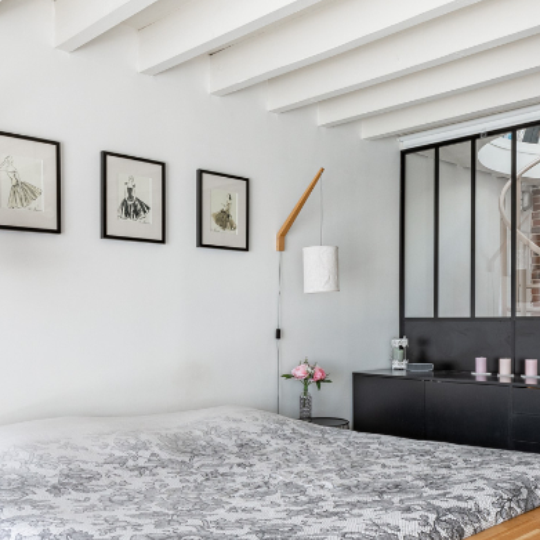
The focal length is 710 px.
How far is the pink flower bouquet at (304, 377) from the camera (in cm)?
437.9
